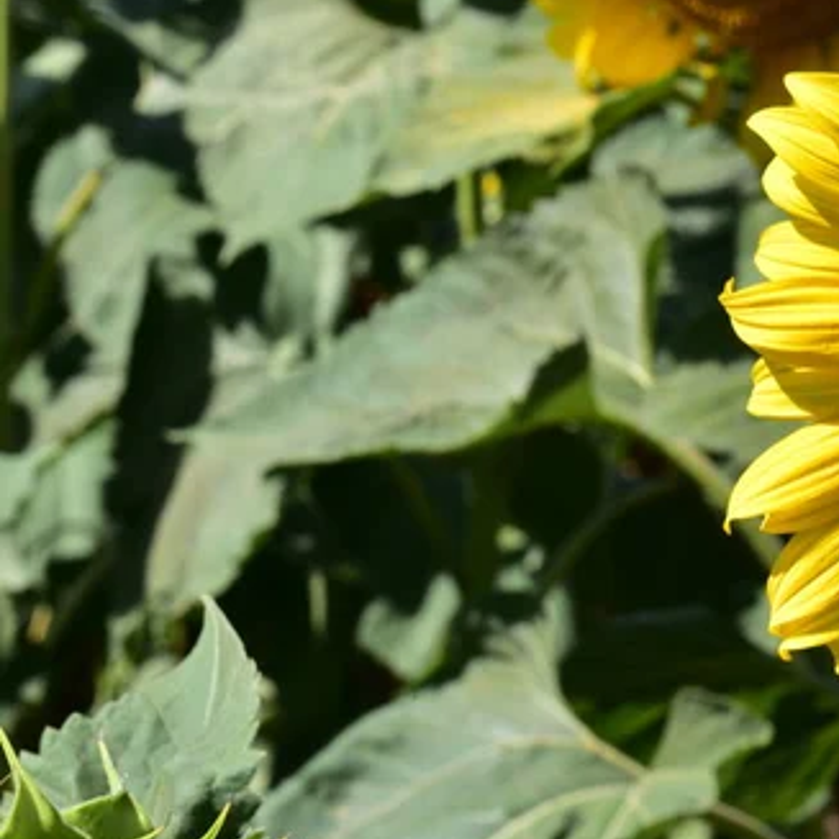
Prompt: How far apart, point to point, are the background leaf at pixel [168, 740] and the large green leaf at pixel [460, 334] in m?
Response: Approx. 0.43 metres.

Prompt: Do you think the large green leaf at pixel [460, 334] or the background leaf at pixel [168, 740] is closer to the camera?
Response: The background leaf.

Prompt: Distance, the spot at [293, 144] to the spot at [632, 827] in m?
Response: Approx. 0.40 metres.

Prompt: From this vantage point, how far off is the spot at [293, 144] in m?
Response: Approx. 1.42 metres.

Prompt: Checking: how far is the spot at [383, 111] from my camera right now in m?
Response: Approx. 1.40 metres.

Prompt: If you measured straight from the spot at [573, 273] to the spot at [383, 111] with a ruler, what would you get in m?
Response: Approx. 0.13 metres.

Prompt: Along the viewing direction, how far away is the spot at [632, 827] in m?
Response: Approx. 1.15 metres.

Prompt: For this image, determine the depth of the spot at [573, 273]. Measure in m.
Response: Approx. 1.33 metres.

